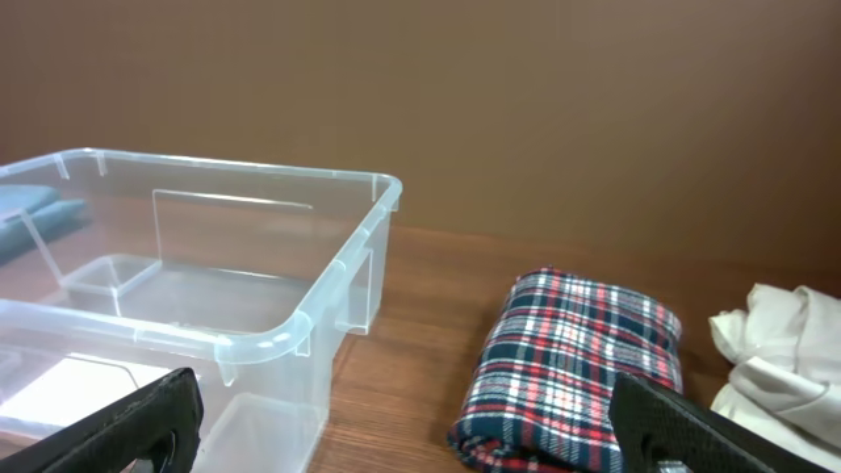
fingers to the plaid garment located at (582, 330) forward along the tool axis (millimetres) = 210
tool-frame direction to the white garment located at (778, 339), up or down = down
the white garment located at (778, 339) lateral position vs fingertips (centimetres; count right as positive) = +28.7
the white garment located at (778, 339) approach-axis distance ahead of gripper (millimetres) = 201
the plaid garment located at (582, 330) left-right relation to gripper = right
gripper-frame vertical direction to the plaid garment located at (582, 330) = down
